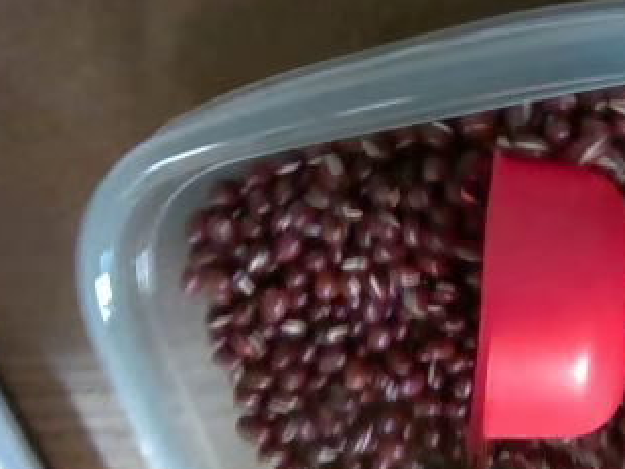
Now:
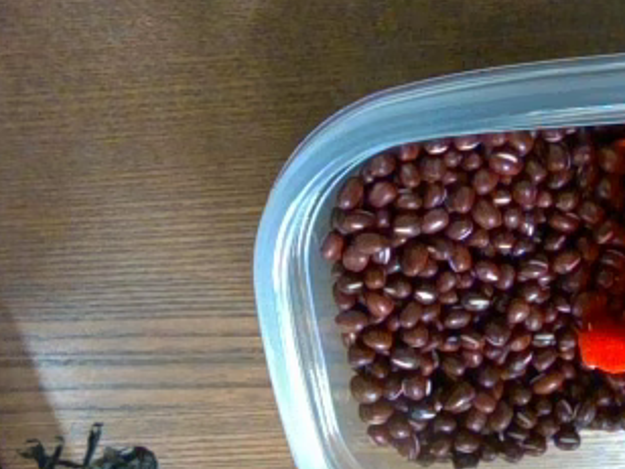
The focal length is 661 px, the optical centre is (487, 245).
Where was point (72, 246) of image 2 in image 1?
[73, 285]
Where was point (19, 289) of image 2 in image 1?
[45, 325]
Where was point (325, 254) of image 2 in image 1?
[185, 288]
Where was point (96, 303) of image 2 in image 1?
hidden
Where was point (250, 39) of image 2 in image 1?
[176, 74]
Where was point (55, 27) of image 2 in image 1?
[23, 86]
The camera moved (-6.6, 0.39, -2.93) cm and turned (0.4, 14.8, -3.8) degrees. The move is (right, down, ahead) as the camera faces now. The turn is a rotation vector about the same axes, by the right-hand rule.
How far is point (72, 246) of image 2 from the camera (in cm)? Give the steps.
In image 1: (73, 285)
Lens distortion: small
Corrected for the turn = (73, 285) rotated by (-0.4, -14.8, 3.8) degrees = (-221, 259)
Disparity in x = -221 - 72 = -293 px
Pixels from centre = -221 - 487 = -708 px
Depth = (focal length * move right - pixels from centre * move ahead) / disparity = (661 * (-6.6) - (-708) * (-2.93)) / (-293) = (-4362.6 - 2074.44) / (-293) = -6437.04 / (-293) = 22.0 cm
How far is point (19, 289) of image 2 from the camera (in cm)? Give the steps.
In image 1: (45, 325)
Lens distortion: too large to triangulate
Depth by eye ~ 22.4 cm
